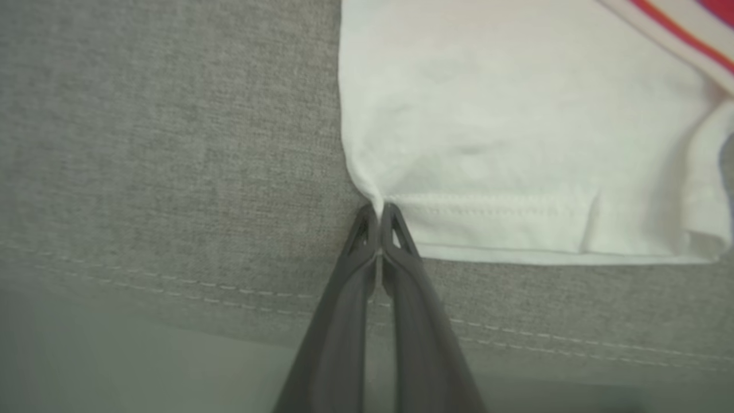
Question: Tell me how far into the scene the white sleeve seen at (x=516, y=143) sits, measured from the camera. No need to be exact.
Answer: 9 centimetres

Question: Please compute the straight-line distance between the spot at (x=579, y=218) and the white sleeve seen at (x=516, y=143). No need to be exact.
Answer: 3 centimetres

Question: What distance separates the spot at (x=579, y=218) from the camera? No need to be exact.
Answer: 9 centimetres

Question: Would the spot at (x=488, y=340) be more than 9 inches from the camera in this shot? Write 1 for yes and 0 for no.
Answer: 0

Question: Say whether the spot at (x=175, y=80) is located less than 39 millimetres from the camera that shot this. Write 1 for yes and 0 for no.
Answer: 0

